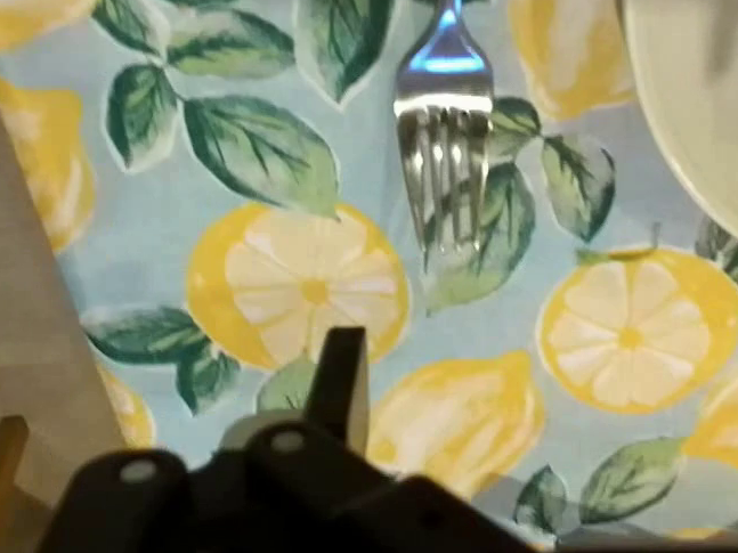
Relative to the camera, the spot at pixel (640, 227) sits at a depth of 27.4 centimetres.
The distance of the fork at pixel (446, 68) from the spot at pixel (284, 56) is about 4.6 centimetres.
The distance from the camera to the fork at pixel (446, 68) is 23.9 centimetres.
The lemon-print tablecloth at pixel (452, 423) appears at a camera distance of 32.4 centimetres.
The spot at pixel (507, 419) appears at a camera distance of 32.3 centimetres.
The image puts the spot at pixel (633, 366) at a depth of 30.9 centimetres.
